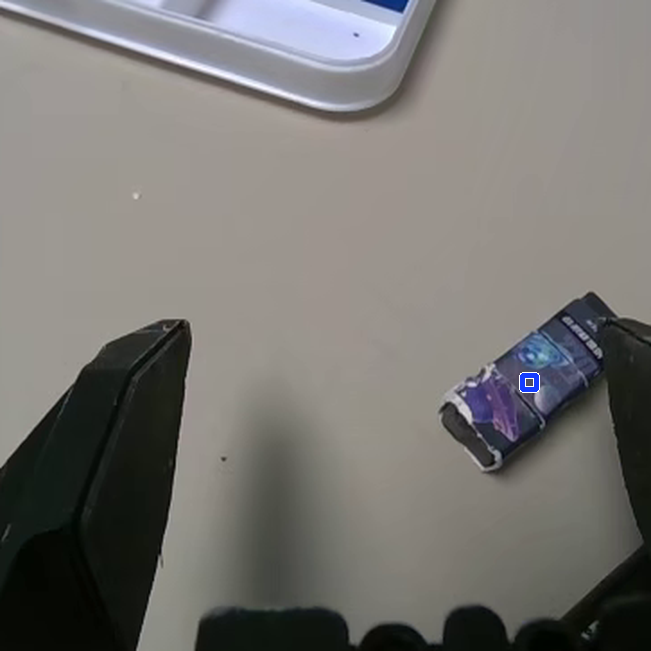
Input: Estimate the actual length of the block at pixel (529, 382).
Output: Approx. 4.4 cm.
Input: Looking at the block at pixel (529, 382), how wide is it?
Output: Approx. 1.5 cm.
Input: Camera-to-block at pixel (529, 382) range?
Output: Approx. 14.7 cm.
